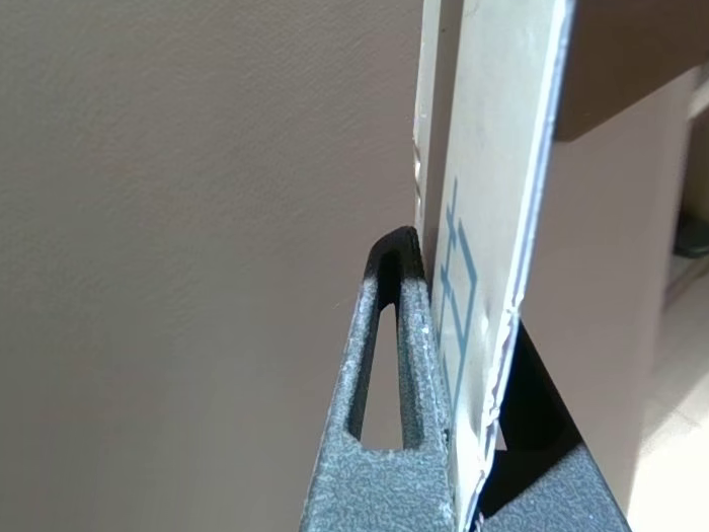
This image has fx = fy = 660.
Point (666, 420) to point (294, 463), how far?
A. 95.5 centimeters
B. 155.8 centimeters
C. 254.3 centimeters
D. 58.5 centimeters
A
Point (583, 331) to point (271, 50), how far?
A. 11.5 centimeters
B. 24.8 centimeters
B
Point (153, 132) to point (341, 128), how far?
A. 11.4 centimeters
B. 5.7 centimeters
B
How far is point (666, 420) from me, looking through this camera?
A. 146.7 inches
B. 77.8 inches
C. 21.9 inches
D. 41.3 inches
D
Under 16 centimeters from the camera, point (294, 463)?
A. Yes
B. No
B
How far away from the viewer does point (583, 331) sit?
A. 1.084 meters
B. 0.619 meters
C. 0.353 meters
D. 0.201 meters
C
